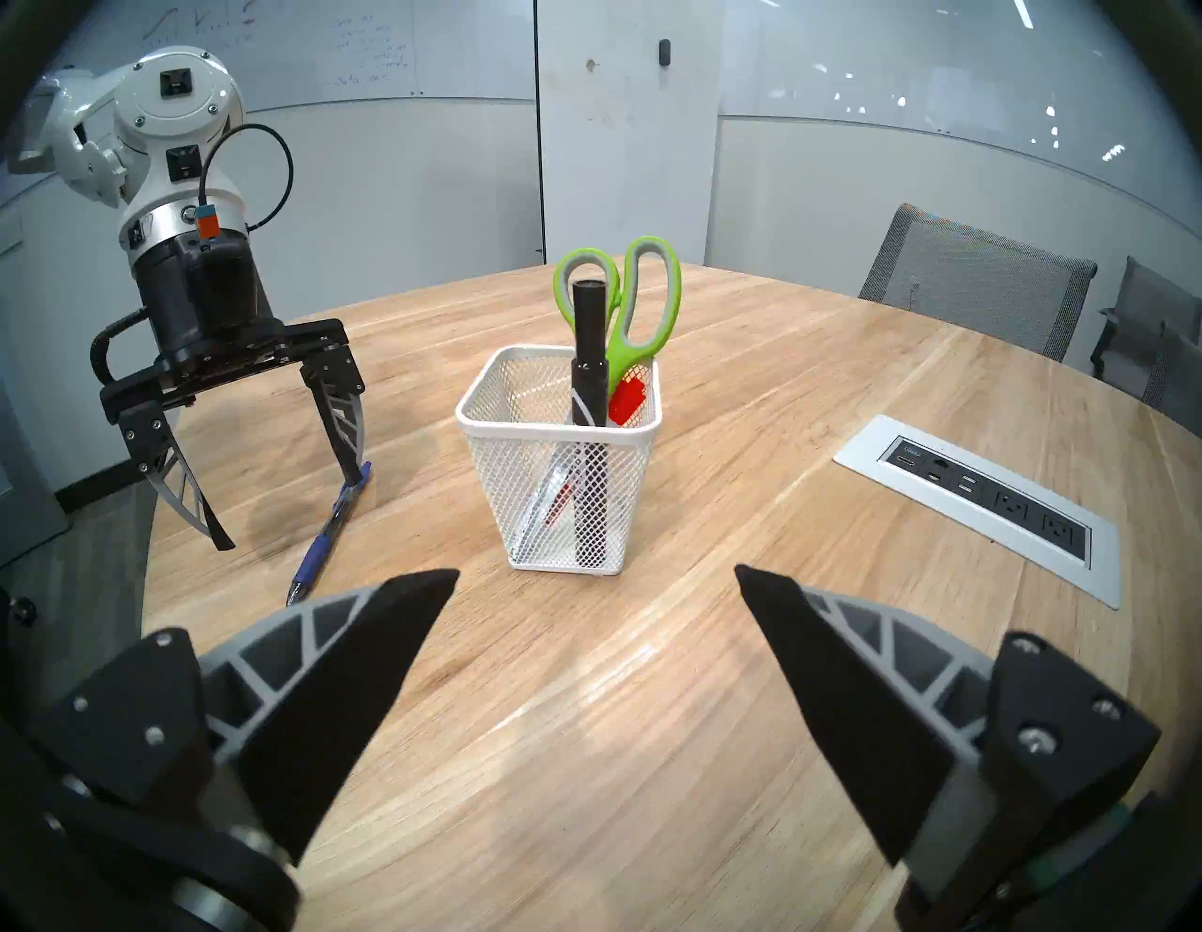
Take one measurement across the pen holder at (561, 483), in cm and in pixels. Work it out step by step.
Real size ~ 13.6 cm
Edges: (547, 570), (563, 346)
Size in the image = sqrt((563 - 547)**2 + (570 - 346)**2) = 225 px
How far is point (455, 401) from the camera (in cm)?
45.6
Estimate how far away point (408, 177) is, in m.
1.75
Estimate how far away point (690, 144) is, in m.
2.34
